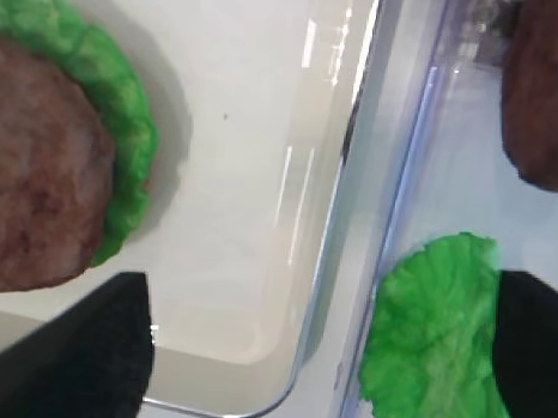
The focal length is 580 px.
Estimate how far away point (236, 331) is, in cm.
25.8
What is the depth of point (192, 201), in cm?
24.1
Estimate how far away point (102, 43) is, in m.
0.203
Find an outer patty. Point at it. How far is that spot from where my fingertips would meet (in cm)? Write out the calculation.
Where the fingertips would meet: at (322, 309), depth ≈ 12.2 cm
Outer patty: at (24, 143), depth ≈ 19.0 cm
Forward = object depth - fingertip depth = 19.0 - 12.2 = 6.8 cm
Right of the fingertips ≈ -9.6 cm
Down from the fingertips ≈ -4.0 cm
Total distance = √(forward² + right² + down²) = √(6.8² + (-9.6)² + (-4.0)²) = 12.4 cm
